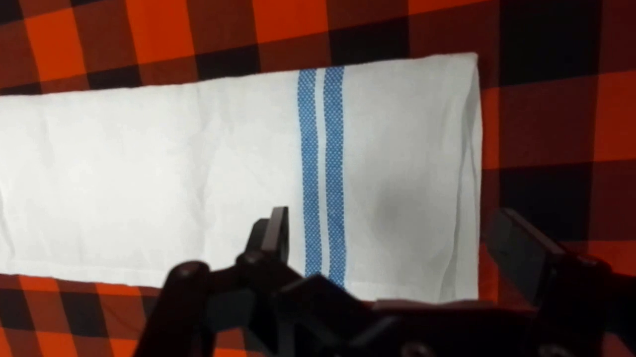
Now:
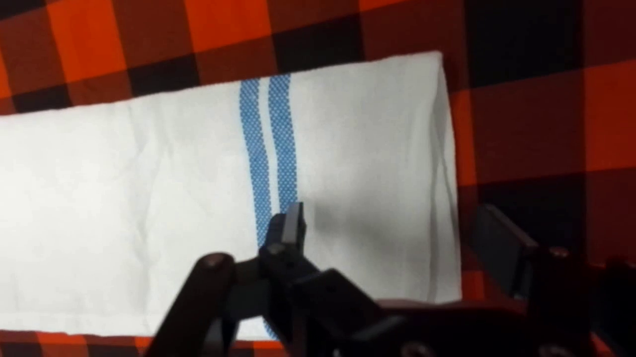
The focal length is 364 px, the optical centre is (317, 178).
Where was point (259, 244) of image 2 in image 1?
[305, 212]
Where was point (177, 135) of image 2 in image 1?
[238, 115]
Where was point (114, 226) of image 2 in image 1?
[175, 193]
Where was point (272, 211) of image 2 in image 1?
[318, 184]
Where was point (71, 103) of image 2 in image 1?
[142, 83]
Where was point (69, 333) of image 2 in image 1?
[130, 284]
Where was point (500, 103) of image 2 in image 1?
[524, 100]
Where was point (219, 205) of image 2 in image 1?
[271, 178]
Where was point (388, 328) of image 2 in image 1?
on the gripper
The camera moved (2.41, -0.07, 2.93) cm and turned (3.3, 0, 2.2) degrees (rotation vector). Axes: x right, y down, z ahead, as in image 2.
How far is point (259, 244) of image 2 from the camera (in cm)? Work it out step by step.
Match in image 1: (305, 212)
Lens distortion: small
Corrected for the turn = (305, 212) rotated by (-3.3, 0, -2.2) degrees = (307, 234)
Parallax in x = 307 - 259 = 48 px
Pixels from centre = 307 - 317 = -10 px
Depth = (focal length * move right - pixels from centre * move ahead) / parallax = (364 * 2.41 - (-10) * 2.93) / 48 = (877.24 - (-29.3)) / 48 = 906.54 / 48 = 18.9 cm
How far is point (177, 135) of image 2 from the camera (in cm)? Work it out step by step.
Match in image 1: (238, 115)
Lens distortion: small
Corrected for the turn = (238, 115) rotated by (-3.3, 0, -2.2) degrees = (237, 139)
Parallax in x = 237 - 177 = 60 px
Pixels from centre = 237 - 317 = -80 px
Depth = (focal length * move right - pixels from centre * move ahead) / parallax = (364 * 2.41 - (-80) * 2.93) / 60 = (877.24 - (-234.4)) / 60 = 1111.64 / 60 = 18.5 cm
